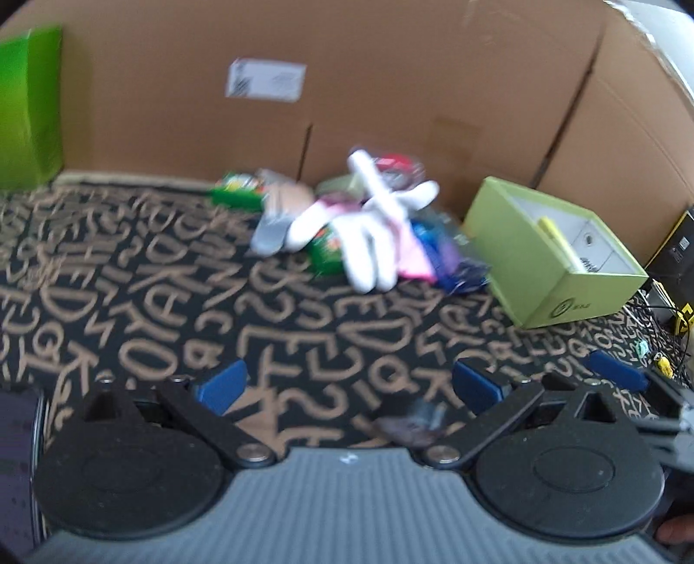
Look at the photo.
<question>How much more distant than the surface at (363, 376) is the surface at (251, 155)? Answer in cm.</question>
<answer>The surface at (251, 155) is more remote from the camera than the surface at (363, 376) by 13.2cm.</answer>
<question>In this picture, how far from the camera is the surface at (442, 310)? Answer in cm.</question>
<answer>The surface at (442, 310) is at a depth of 28.9cm.</answer>
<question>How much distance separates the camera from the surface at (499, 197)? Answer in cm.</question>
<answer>From where the picture was taken, the surface at (499, 197) is about 32.5cm away.</answer>
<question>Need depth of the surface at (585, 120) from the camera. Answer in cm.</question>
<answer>The z-distance from the camera to the surface at (585, 120) is 33.0cm.</answer>
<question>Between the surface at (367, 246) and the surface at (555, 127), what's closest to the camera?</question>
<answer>Looking at the surface at (367, 246) and the surface at (555, 127), what sits nearer the lens is the surface at (367, 246).</answer>
